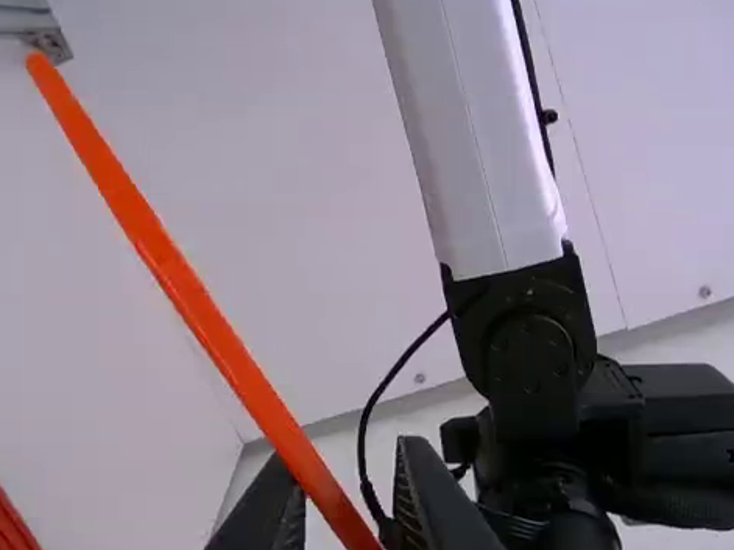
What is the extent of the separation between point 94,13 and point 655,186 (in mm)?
751

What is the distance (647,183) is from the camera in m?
0.802

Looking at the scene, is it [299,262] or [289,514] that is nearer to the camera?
[289,514]

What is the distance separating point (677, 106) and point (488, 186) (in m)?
0.643

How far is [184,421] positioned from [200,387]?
0.080 meters

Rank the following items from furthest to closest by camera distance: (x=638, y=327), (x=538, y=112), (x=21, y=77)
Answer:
(x=638, y=327)
(x=21, y=77)
(x=538, y=112)

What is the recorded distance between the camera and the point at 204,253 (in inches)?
33.46

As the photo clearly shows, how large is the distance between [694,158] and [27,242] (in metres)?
0.803

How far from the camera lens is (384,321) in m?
0.884

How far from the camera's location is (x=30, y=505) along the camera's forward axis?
21.01 inches

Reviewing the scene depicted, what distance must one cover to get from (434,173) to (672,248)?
69.8 cm

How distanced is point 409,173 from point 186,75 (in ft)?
1.026

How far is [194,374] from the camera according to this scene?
2.913 ft

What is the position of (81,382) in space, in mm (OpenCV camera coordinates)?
(-305, 115, 646)

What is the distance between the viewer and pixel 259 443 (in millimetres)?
973

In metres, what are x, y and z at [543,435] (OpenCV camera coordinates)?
(0.076, 0.069, 0.269)

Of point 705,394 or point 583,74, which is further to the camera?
point 583,74

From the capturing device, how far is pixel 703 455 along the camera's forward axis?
0.273 meters

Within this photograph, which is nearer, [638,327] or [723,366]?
[723,366]

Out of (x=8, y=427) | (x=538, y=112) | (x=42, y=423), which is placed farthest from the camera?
(x=42, y=423)

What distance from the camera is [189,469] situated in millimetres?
799

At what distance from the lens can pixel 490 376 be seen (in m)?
0.262

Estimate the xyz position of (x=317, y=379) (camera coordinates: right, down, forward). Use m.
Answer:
(-0.075, 0.156, 0.924)
